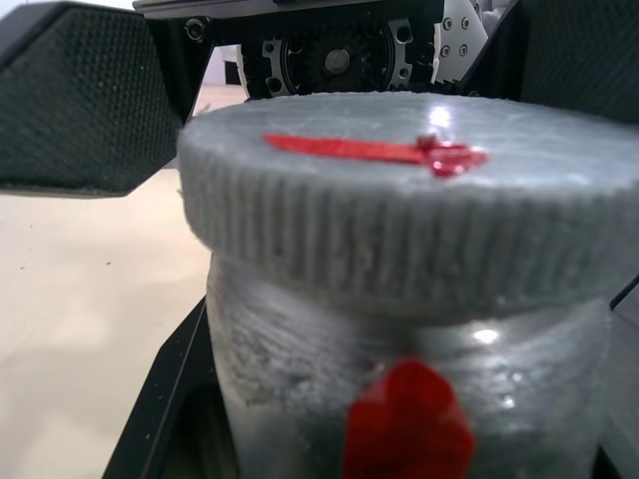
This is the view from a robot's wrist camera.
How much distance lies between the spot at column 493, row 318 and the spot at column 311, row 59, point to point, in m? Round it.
The distance is about 0.09 m.
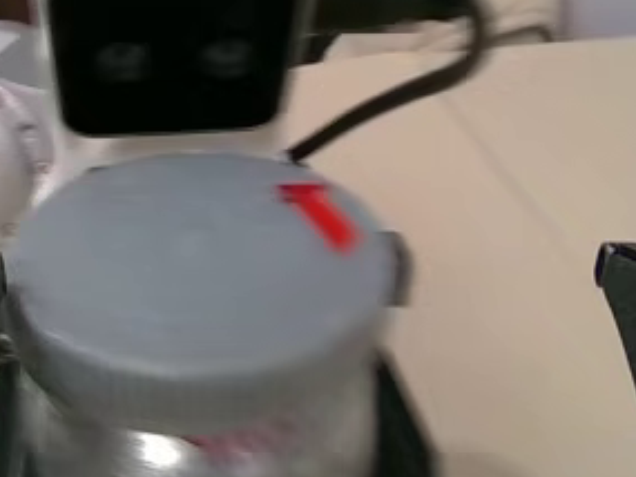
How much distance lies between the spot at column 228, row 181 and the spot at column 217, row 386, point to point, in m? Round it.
The distance is about 0.04 m.
